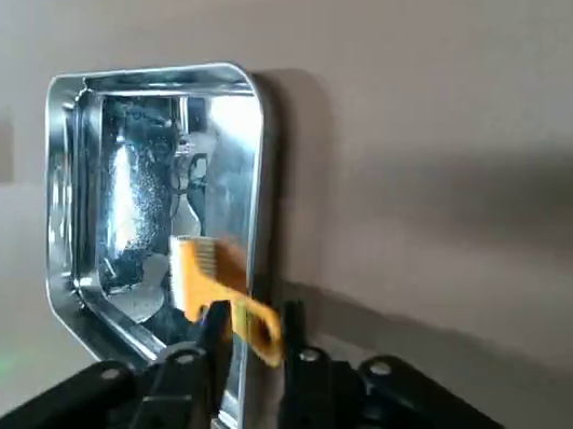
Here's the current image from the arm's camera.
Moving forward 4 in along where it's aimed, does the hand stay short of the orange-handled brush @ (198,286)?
nope

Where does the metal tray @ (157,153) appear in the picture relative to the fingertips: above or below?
above

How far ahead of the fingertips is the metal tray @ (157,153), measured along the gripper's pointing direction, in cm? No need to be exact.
13

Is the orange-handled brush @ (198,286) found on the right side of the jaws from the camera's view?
nope

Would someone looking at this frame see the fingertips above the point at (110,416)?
yep

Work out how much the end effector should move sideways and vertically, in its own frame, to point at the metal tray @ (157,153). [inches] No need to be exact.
3 to the left, 2 up

